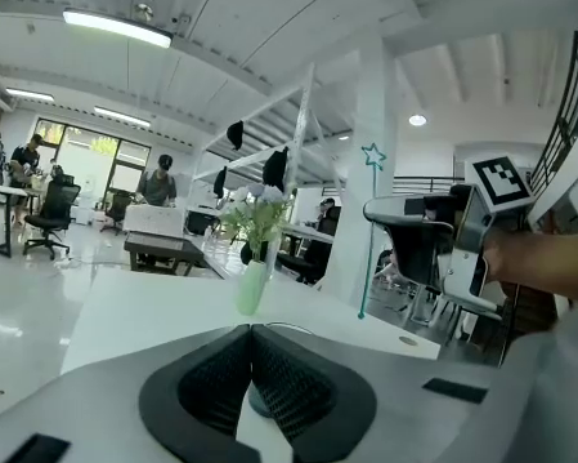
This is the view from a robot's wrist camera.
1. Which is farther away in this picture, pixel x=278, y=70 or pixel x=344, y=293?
pixel x=278, y=70
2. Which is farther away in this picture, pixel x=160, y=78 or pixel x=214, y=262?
pixel x=160, y=78
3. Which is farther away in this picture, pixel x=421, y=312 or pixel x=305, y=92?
pixel x=421, y=312
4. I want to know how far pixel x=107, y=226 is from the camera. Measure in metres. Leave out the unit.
3.99
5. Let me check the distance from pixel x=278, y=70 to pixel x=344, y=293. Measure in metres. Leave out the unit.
2.82
